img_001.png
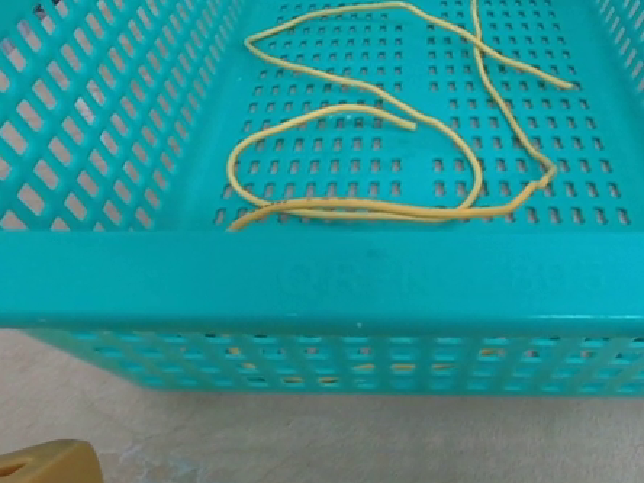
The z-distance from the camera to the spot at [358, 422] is 6.8 inches.
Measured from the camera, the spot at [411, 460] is 6.4 inches away.
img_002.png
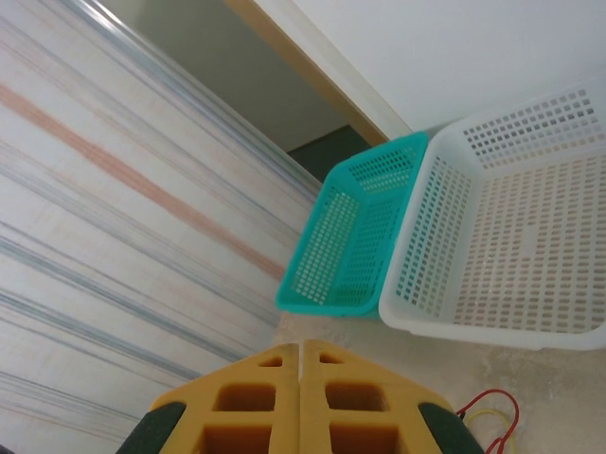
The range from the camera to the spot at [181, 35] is 111.6 inches.
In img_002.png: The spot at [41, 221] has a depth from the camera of 26.5 inches.
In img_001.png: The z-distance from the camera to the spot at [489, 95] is 10.7 inches.
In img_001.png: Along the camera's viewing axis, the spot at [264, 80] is 11.7 inches out.
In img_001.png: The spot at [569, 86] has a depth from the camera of 10.2 inches.
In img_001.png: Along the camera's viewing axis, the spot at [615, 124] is 9.7 inches out.
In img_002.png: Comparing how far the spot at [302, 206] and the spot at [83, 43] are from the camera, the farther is the spot at [302, 206].
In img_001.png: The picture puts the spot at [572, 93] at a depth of 10.5 inches.
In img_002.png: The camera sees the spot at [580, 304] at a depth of 16.1 inches.
